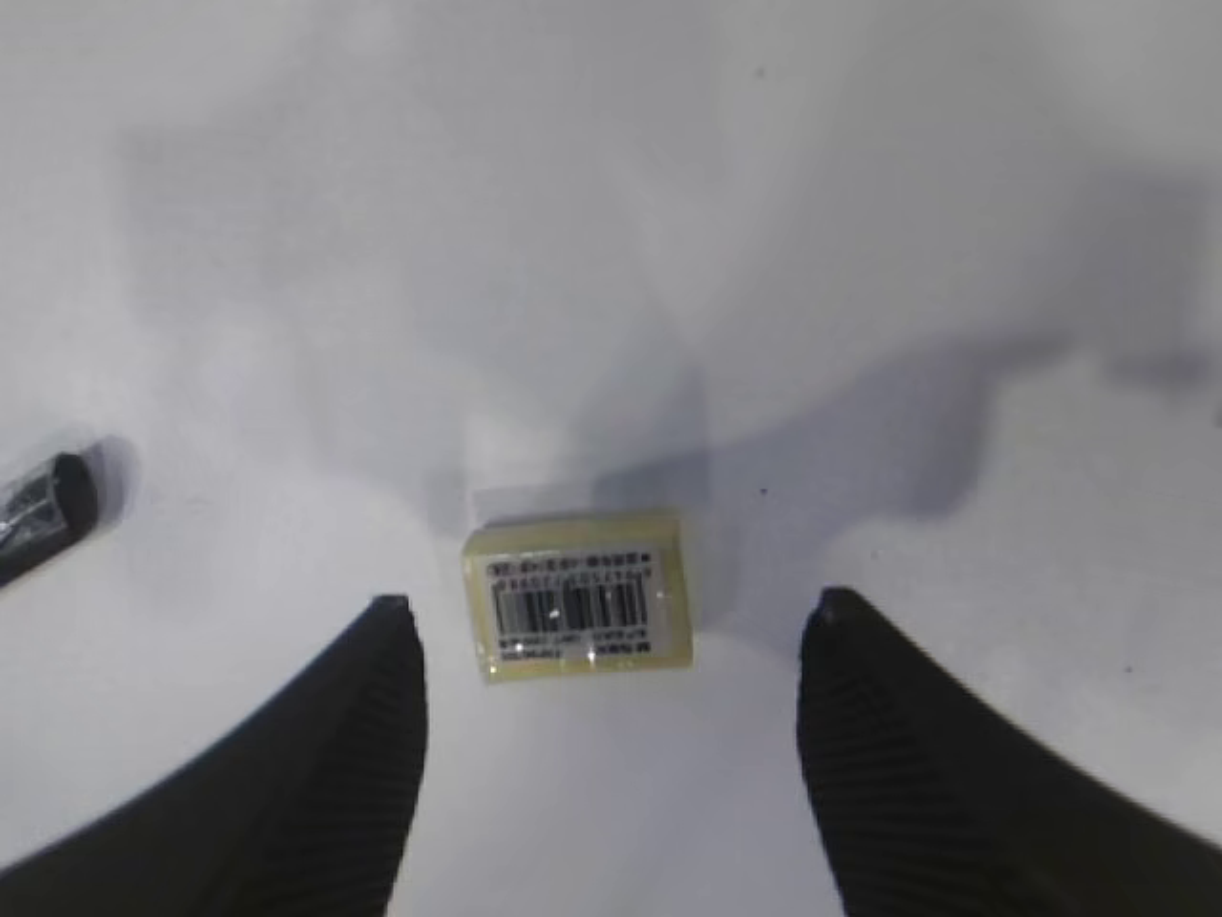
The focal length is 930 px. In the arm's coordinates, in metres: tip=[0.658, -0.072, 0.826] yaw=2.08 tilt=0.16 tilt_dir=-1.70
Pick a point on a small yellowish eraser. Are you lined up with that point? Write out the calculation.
Small yellowish eraser: pixel (575, 597)
Going straight down, the gripper lands at: (619, 557)
Gap right in the picture ≈ -0.006 m
Gap up in the picture ≈ -0.007 m
Picture right, in the arm's axes = (cos(yaw), sin(yaw)) = (cos(2.08), sin(2.08)) = (-0.487, 0.873)
Picture up, in the arm's axes = (-sin(yaw), cos(yaw)) = (-0.873, -0.487)
Move = gap right * picture right + gap up * picture up = -0.006 * (-0.487, 0.873) + (-0.007) * (-0.873, -0.487) = (0.009, -0.002) m
Target = tip + move = (0.658, -0.072) + (0.009, -0.002) = (0.667, -0.074) m
Distance to move = sqrt(0.009^2 + (-0.002)^2) = 0.009 m
Lined up (within 0.02 m)? 0.009 < 0.02, so yes
